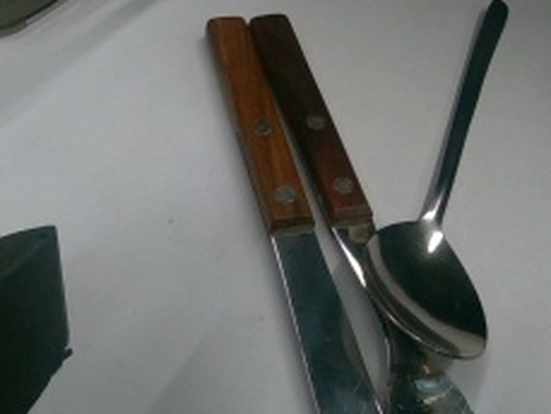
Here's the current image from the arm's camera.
### Does the darker wooden handle located at (294, 83) measure wider than 3 cm?
No

### To put the darker wooden handle located at (294, 83) where the thin dark handle located at (494, 18) is, should it go right or left in the photo?
Right

### As seen in the frame, should the light brown wooden handle located at (273, 169) be carried up or down to reach the darker wooden handle located at (294, 83)?
Up

### Taking the thin dark handle located at (494, 18) as the fixed target, in which direction, right or left, must the light brown wooden handle located at (273, 169) travel within the frame?
Right

### Is the light brown wooden handle located at (273, 169) narrow enough for fingers limited to a 3 cm opening?
Yes

